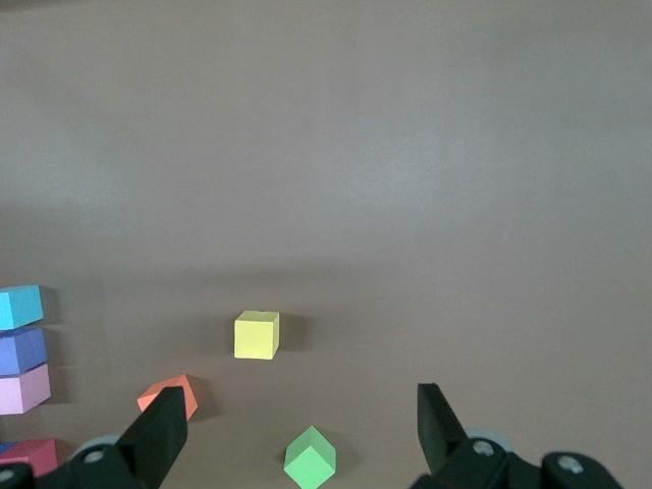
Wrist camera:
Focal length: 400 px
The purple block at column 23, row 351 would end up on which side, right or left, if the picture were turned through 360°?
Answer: left
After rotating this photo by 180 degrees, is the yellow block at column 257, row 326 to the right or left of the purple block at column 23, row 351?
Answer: left
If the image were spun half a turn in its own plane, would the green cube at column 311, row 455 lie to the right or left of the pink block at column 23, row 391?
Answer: left
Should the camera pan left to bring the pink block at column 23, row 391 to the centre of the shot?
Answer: yes
